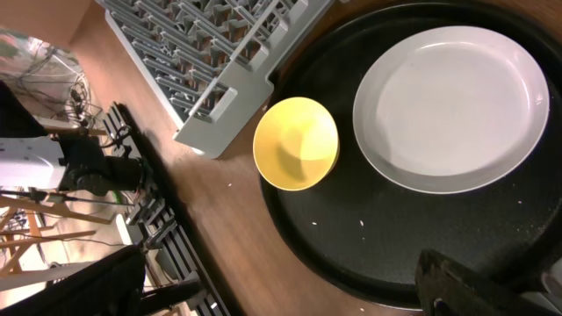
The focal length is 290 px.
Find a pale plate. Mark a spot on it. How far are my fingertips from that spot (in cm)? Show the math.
Where the fingertips would meet: pixel (277, 261), depth ≈ 9.5 cm
Pale plate: pixel (451, 104), depth ≈ 32.3 cm
Ahead = object depth - fingertip depth = 32.3 - 9.5 = 22.8 cm
Right of the fingertips ≈ 19.8 cm
Down from the fingertips ≈ -9.5 cm
Distance = sqrt(ahead^2 + right^2 + down^2) = sqrt(22.8^2 + 19.8^2 + (-9.5)^2) = 31.7 cm
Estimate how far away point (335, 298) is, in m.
0.37
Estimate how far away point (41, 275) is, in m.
1.44
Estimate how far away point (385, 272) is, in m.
0.34
